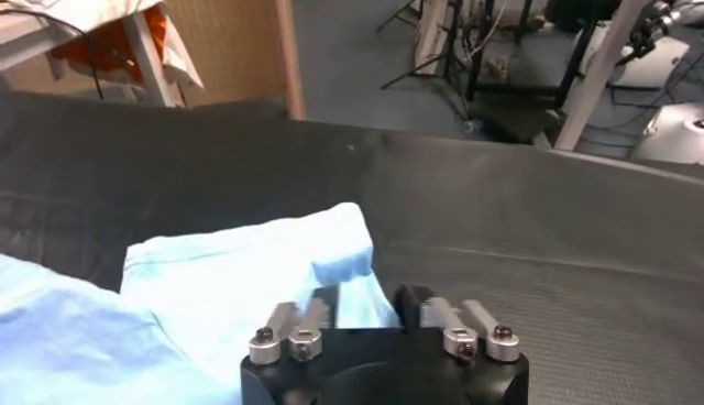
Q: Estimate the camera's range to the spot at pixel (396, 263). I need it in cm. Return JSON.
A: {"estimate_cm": 24.6}
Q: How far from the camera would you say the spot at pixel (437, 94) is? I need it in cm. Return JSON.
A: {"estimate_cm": 209.7}
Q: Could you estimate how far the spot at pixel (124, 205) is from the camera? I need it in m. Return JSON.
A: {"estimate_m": 0.286}
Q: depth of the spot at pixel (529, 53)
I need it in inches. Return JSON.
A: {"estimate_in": 100.6}
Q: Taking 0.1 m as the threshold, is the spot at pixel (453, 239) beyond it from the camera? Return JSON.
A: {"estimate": true}
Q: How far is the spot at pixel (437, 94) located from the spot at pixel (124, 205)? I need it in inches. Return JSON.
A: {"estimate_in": 80.3}
